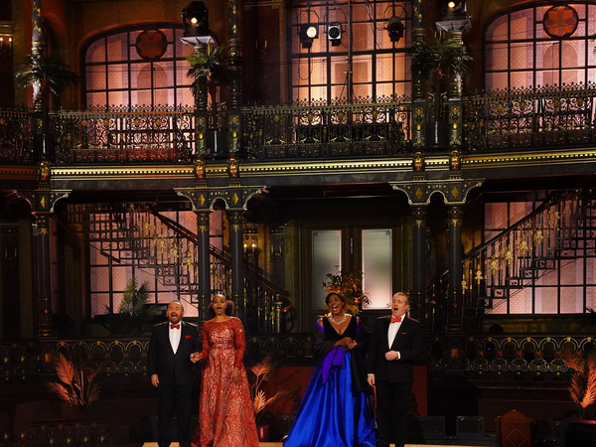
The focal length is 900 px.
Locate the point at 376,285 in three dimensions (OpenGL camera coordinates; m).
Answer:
(1.46, -1.15, -16.55)

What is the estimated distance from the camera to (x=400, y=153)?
45.7 feet

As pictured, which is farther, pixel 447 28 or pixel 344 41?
pixel 344 41

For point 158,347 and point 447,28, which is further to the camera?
point 447,28

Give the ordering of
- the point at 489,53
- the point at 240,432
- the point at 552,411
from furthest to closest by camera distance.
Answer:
1. the point at 489,53
2. the point at 552,411
3. the point at 240,432

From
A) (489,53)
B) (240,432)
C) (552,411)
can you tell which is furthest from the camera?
(489,53)

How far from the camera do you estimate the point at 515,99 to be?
44.8ft

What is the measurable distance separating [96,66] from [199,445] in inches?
421

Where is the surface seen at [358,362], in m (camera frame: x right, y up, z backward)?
(0.60, -1.38, -8.96)

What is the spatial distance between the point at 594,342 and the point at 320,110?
546cm

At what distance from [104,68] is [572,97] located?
9093mm

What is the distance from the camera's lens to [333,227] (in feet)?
55.0

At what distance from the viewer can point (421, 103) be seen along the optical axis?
13.7 meters

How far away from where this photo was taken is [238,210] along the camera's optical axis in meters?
14.4

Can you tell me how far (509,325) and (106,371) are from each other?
7059mm

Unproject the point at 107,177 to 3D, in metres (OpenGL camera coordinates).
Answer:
(-3.07, 0.75, -14.55)

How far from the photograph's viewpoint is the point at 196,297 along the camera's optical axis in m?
17.2

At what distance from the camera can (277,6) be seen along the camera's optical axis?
54.4 ft

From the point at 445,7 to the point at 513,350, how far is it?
5.30 metres

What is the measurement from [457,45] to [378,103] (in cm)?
150

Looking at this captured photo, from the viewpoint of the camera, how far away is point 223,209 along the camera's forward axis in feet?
54.2

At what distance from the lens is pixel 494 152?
13.6 meters
